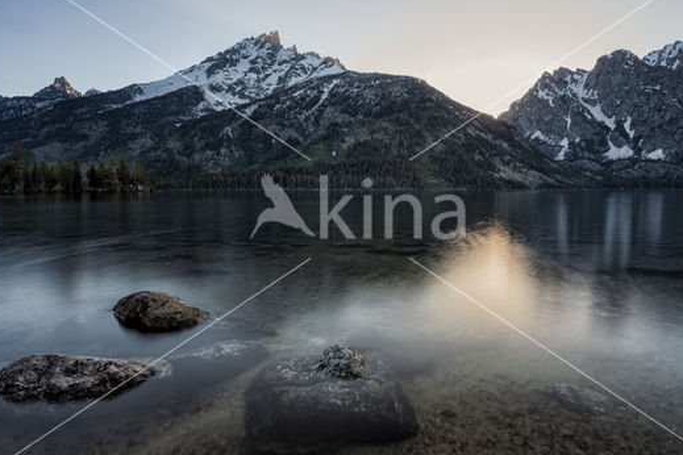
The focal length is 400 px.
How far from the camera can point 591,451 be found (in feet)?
33.7

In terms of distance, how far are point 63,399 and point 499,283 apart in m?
26.0

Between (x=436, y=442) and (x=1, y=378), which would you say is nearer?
(x=436, y=442)

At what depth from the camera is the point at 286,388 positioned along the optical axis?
13.7 m

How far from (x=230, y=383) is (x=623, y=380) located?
13.8 metres

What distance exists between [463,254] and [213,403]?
33.4m

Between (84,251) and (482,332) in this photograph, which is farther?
(84,251)

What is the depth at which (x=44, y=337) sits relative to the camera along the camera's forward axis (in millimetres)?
19255

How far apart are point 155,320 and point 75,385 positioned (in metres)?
6.52

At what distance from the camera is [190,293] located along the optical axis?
2668 cm

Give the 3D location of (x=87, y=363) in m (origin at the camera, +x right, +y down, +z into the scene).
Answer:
(-8.75, 4.70, 14.52)

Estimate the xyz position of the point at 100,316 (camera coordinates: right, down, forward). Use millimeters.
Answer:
(-12777, 4710, 22209)

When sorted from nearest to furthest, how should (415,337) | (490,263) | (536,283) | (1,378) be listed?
(1,378) → (415,337) → (536,283) → (490,263)

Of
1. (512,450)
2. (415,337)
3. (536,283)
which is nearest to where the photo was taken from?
(512,450)

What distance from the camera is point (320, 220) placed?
79814 mm

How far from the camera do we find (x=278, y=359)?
53.1 feet

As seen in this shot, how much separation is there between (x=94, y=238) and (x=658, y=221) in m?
97.0

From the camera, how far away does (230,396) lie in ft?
43.7

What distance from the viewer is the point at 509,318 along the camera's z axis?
69.9 ft

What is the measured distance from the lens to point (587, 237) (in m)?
54.3

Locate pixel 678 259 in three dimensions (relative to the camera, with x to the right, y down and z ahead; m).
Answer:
(32.69, 3.15, 37.40)

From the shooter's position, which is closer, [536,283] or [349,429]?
[349,429]

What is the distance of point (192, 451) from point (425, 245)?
39.6 meters
